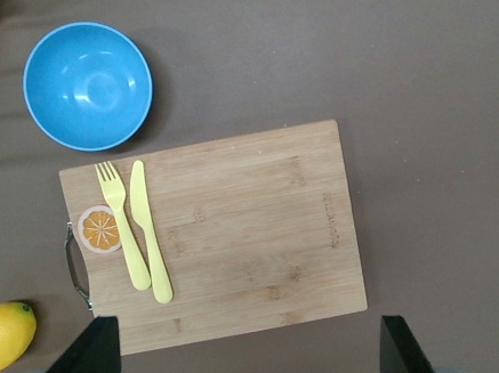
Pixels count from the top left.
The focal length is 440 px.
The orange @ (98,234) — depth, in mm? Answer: About 518 mm
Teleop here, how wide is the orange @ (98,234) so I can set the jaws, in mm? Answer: About 47 mm
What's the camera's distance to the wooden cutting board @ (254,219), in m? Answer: About 0.525 m
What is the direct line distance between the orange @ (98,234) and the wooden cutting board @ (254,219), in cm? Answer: About 18.3 cm
